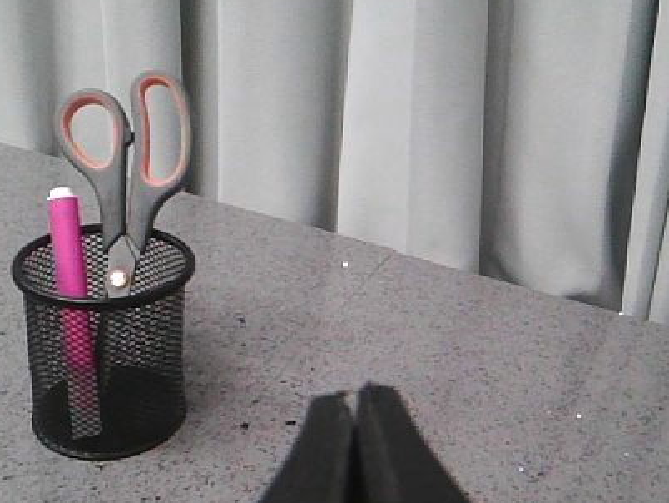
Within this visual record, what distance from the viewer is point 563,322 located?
0.599 metres

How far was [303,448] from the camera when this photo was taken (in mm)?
94

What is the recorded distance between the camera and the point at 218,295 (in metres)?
0.590

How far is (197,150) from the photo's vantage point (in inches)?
29.61

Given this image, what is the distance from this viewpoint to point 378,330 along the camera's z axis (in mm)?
568

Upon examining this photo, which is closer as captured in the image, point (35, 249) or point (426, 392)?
point (35, 249)

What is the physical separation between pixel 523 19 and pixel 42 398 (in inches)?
16.96

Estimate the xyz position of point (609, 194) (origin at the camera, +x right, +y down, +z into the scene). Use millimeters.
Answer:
(215, -45, 631)

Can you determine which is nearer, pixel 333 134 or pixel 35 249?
pixel 35 249

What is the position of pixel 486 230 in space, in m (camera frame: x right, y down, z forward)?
(0.129, -0.018, 0.684)

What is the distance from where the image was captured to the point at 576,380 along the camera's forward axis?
534 mm

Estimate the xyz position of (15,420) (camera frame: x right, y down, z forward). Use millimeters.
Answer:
(-172, 91, 451)

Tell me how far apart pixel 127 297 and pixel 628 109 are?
0.400 meters

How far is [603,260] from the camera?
65.5 cm

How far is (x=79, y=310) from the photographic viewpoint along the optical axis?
0.392m

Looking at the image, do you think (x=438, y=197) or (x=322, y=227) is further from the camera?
(x=322, y=227)

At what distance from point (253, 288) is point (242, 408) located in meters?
0.142

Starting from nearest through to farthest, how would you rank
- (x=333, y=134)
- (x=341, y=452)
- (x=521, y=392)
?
(x=341, y=452) < (x=521, y=392) < (x=333, y=134)

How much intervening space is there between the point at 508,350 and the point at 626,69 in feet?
0.731

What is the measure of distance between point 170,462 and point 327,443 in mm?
357

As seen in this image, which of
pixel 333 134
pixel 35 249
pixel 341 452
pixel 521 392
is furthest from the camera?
pixel 333 134

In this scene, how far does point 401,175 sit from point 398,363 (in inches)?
7.09

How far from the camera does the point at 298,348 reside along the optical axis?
1.764ft
